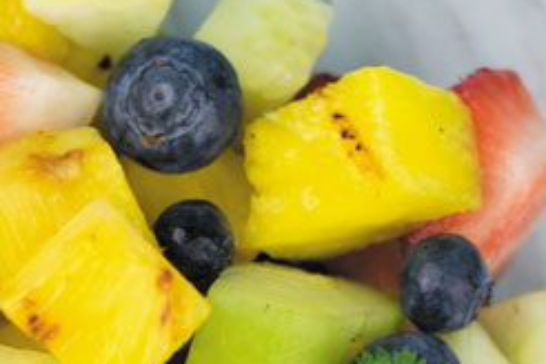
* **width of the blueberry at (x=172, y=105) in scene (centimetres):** 1.6
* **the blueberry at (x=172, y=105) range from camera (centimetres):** 27.6
